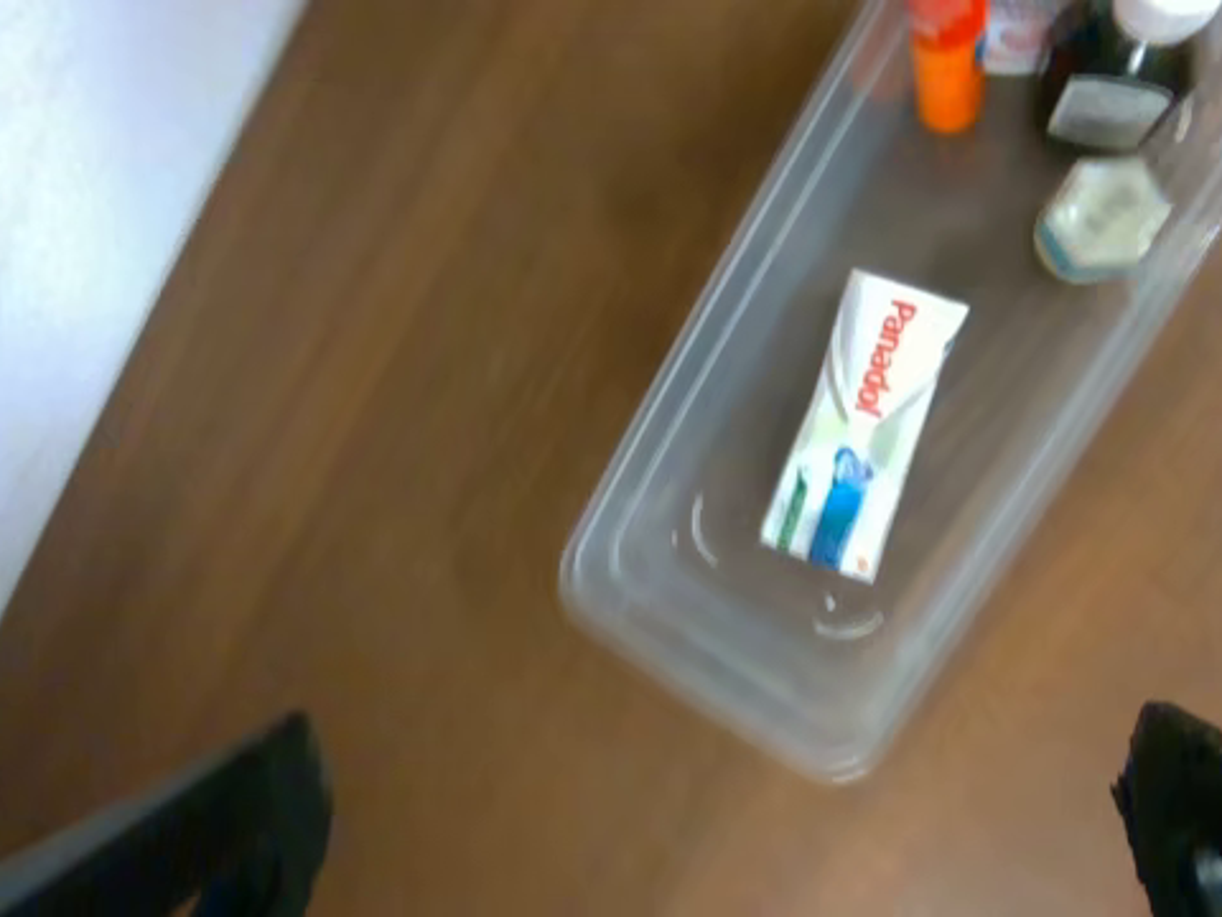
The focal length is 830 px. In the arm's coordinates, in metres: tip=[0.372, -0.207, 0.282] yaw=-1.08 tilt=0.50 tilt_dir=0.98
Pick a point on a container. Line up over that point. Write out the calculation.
Container: at (800, 650)
Going straight down, the gripper lands at: (883, 531)
Error right in the picture ≈ -0.040 m
Error up in the picture ≈ -0.060 m
Picture right, in the arm's axes = (cos(yaw), sin(yaw)) = (cos(-1.08), sin(-1.08)) = (0.471, -0.882)
Picture up, in the arm's axes = (-sin(yaw), cos(yaw)) = (0.882, 0.471)
Move = error right * picture right + error up * picture up = -0.040 * (0.471, -0.882) + (-0.060) * (0.882, 0.471) = (-0.072, 0.007) m
Target = tip + move = (0.372, -0.207) + (-0.072, 0.007) = (0.300, -0.200) m
Distance to move = sqrt((-0.072)^2 + 0.007^2) = 0.072 m
Lined up before the move (within 0.02 m)? 0.072 >= 0.02, so no
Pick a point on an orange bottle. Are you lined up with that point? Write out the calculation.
Orange bottle: at (953, 62)
Going straight down, the gripper lands at: (883, 531)
Error right in the picture ≈ 0.025 m
Error up in the picture ≈ 0.175 m
Picture right, in the arm's axes = (cos(yaw), sin(yaw)) = (cos(-1.08), sin(-1.08)) = (0.471, -0.882)
Picture up, in the arm's axes = (-sin(yaw), cos(yaw)) = (0.882, 0.471)
Move = error right * picture right + error up * picture up = 0.025 * (0.471, -0.882) + 0.175 * (0.882, 0.471) = (0.166, 0.060) m
Target = tip + move = (0.372, -0.207) + (0.166, 0.060) = (0.538, -0.147) m
Distance to move = sqrt(0.166^2 + 0.060^2) = 0.177 m
Lined up (within 0.02 m)? 0.177 >= 0.02, so no
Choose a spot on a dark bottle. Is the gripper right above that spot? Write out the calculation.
Dark bottle: at (1118, 67)
Going straight down, the gripper lands at: (883, 531)
Error right in the picture ≈ 0.080 m
Error up in the picture ≈ 0.167 m
Picture right, in the arm's axes = (cos(yaw), sin(yaw)) = (cos(-1.08), sin(-1.08)) = (0.471, -0.882)
Picture up, in the arm's axes = (-sin(yaw), cos(yaw)) = (0.882, 0.471)
Move = error right * picture right + error up * picture up = 0.080 * (0.471, -0.882) + 0.167 * (0.882, 0.471) = (0.185, 0.008) m
Target = tip + move = (0.372, -0.207) + (0.185, 0.008) = (0.557, -0.199) m
Distance to move = sqrt(0.185^2 + 0.008^2) = 0.185 m
Lined up (within 0.02 m)? 0.185 >= 0.02, so no
